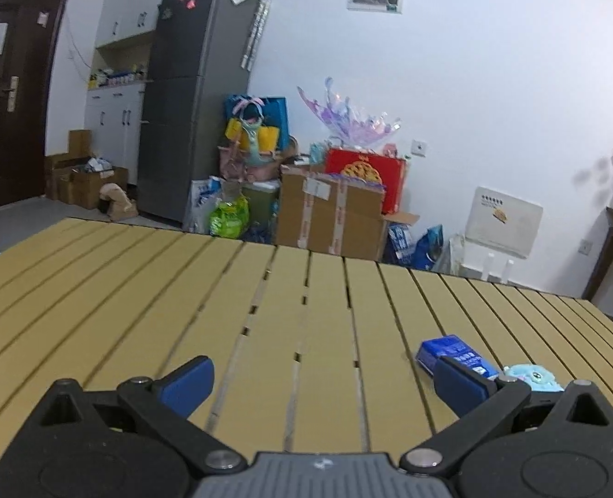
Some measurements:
Which one is closer to the lens, point (207, 24) or point (81, 97), in this image? -> point (207, 24)
Need the camera-distance difference: point (573, 174) minus point (456, 371). Measure in feet. -> 4.7
Camera-to-point (84, 269) range (feet)? -> 1.4
distance camera point (155, 30)
Measure in feet. -> 6.0
How much distance separates the camera from point (267, 157) (feet)? -> 6.7
Roughly how far is point (267, 157) from point (81, 97) in the actual scene (feet)? -> 7.4
